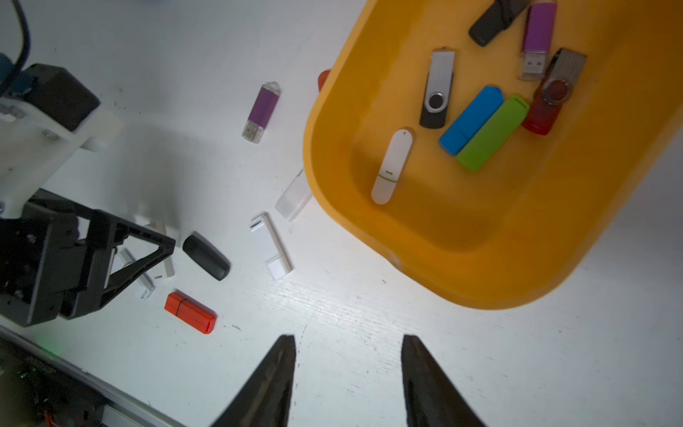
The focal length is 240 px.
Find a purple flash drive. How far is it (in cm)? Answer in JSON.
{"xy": [269, 95], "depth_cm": 21.5}
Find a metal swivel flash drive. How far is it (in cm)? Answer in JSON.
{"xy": [439, 79], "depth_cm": 18.2}
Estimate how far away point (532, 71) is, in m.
0.169
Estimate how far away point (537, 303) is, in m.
0.182
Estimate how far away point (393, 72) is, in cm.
19.5
